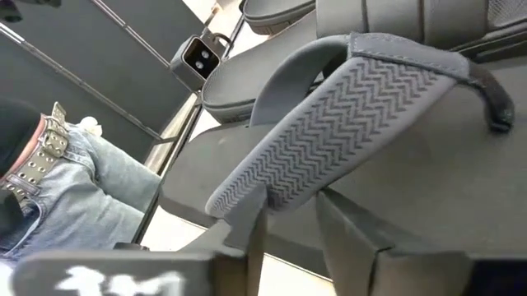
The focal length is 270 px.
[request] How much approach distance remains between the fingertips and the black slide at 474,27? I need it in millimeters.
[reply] The black slide at 474,27: 34 millimeters.
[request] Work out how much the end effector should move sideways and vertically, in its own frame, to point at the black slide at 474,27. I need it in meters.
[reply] It's 0.083 meters right and 0.066 meters up in the gripper's frame.
